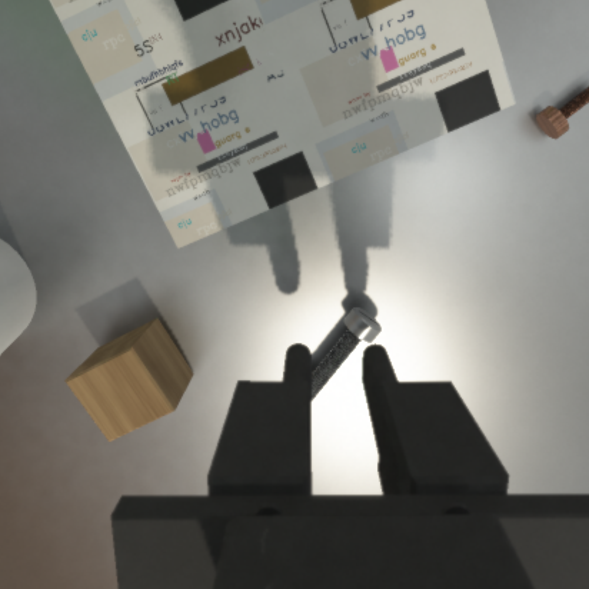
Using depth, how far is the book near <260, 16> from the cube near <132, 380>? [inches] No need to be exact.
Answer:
approximately 6 inches
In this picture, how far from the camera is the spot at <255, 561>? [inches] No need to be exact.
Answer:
approximately 3 inches
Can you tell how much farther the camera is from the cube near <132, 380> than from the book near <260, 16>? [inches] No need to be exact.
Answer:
approximately 1 inch
